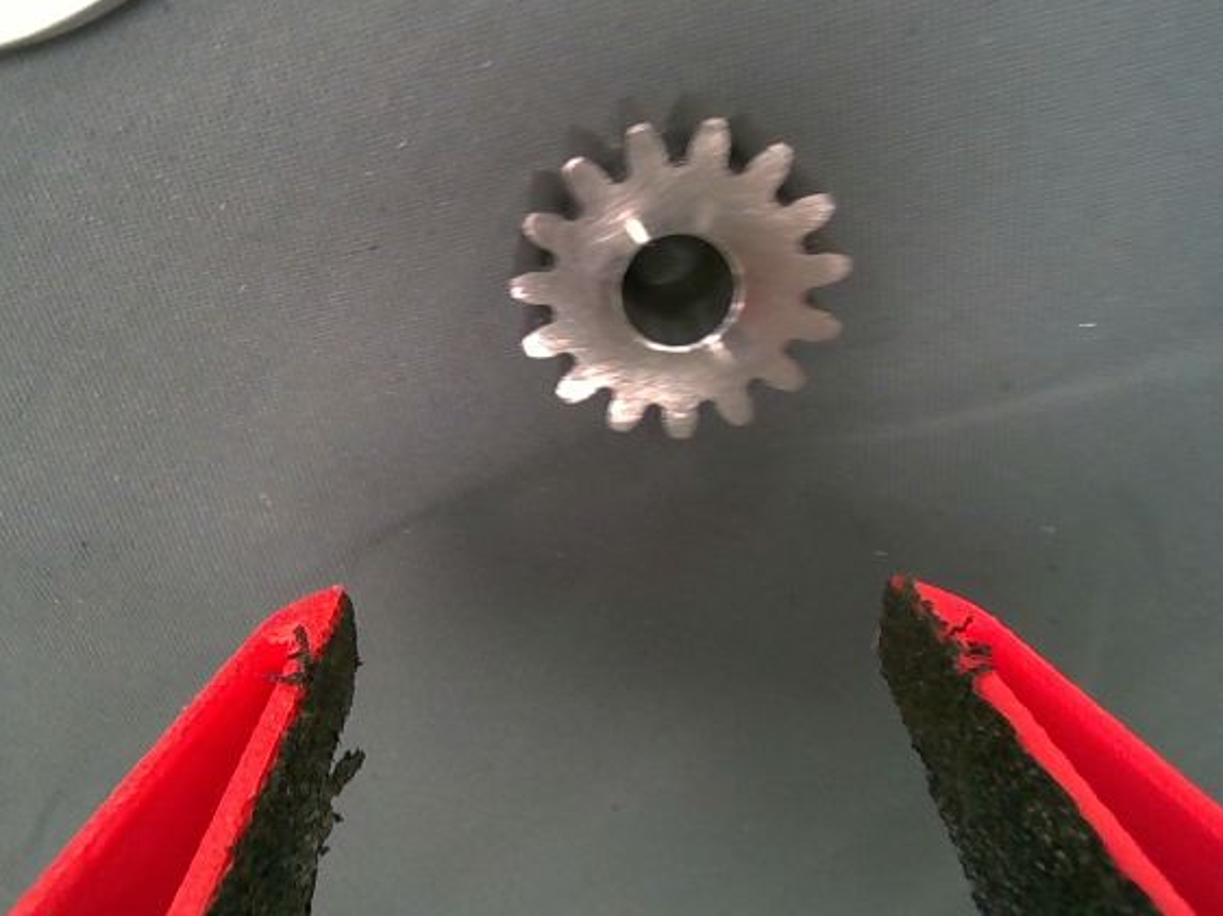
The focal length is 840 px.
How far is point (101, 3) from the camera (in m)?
0.11
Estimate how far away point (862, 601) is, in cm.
15.5
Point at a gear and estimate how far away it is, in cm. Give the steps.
Location: (686, 231)
Endpoints: (646, 125), (707, 399)
Span in pixels = sqrt((707 - 646)^2 + (399 - 125)^2) = 281 px
True span ≈ 3.6 cm
Distance = focal length * true span / span in pixels = 840 * 3.6 / 281 = 10.8 cm
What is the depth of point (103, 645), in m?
0.16
